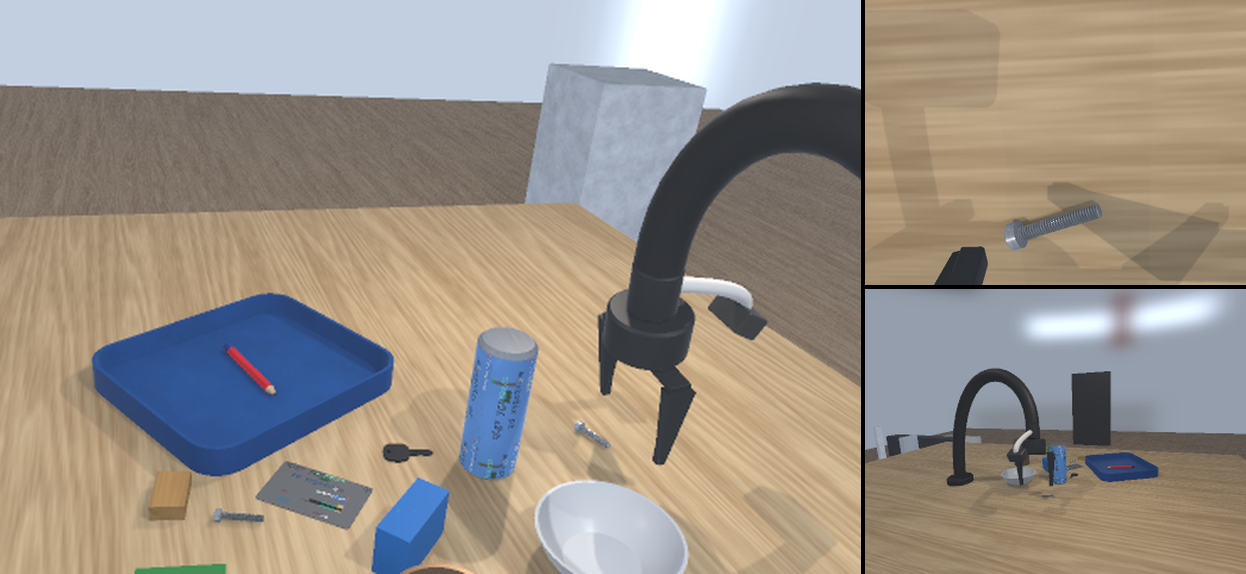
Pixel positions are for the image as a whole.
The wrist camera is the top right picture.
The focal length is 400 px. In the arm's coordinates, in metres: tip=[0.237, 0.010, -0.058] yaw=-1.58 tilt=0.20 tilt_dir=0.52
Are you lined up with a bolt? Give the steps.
Bolt: at (1023, 232)
Going straight down, the gripper lands at: (1134, 189)
Offset right in the image ≈ -0.045 m
Offset up in the image ≈ -0.017 m
Image right, in the arm's axes = (cos(yaw), sin(yaw)) = (cos(-1.58), sin(-1.58)) = (-0.009, -1.000)
Image up, in the arm's axes = (-sin(yaw), cos(yaw)) = (1.000, -0.009)
Move = offset right * image right + offset up * image up = -0.045 * (-0.009, -1.000) + (-0.017) * (1.000, -0.009) = (-0.017, 0.045) m
Goal = tip + move = (0.237, 0.010) + (-0.017, 0.045) = (0.220, 0.055) m
Distance to move = sqrt((-0.017)^2 + 0.045^2) = 0.048 m
Lined up (within 0.02 m)? 0.048 >= 0.02, so no
